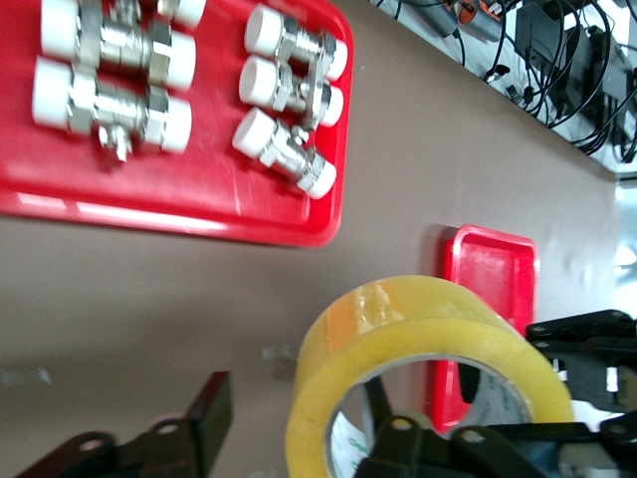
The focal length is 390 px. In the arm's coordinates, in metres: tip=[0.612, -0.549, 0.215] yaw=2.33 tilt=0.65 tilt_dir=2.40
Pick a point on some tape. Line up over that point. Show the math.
Tape: at (405, 319)
Going straight down, the gripper lands at: (297, 389)
Gap right in the picture ≈ 0.029 m
Gap up in the picture ≈ 0.032 m
Picture right, in the arm's axes = (cos(yaw), sin(yaw)) = (cos(2.33), sin(2.33)) = (-0.688, 0.725)
Picture up, in the arm's axes = (-sin(yaw), cos(yaw)) = (-0.725, -0.688)
Move = gap right · picture right + gap up · picture up = 0.029 · (-0.688, 0.725) + 0.032 · (-0.725, -0.688) = (-0.043, -0.001) m
Target = tip + move = (0.612, -0.549) + (-0.043, -0.001) = (0.569, -0.550) m
Distance to move = √((-0.043)² + (-0.001)²) = 0.043 m
Lined up already (within 0.02 m)? 0.043 ≥ 0.02, so no
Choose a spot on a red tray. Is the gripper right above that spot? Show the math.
Red tray: at (206, 191)
Going straight down, the gripper lands at: (297, 389)
Gap right in the picture ≈ 0.047 m (measured in the arm's xy plane; from this camera angle, the point appears left of the landing spot)
Gap up in the picture ≈ 0.103 m
Picture right, in the arm's axes = (cos(yaw), sin(yaw)) = (cos(2.33), sin(2.33)) = (-0.688, 0.725)
Picture up, in the arm's axes = (-sin(yaw), cos(yaw)) = (-0.725, -0.688)
Move = gap right · picture right + gap up · picture up = 0.047 · (-0.688, 0.725) + 0.103 · (-0.725, -0.688) = (-0.107, -0.037) m
Target = tip + move = (0.612, -0.549) + (-0.107, -0.037) = (0.505, -0.586) m
Distance to move = √((-0.107)² + (-0.037)²) = 0.113 m
Lined up (within 0.02 m)? 0.113 ≥ 0.02, so no
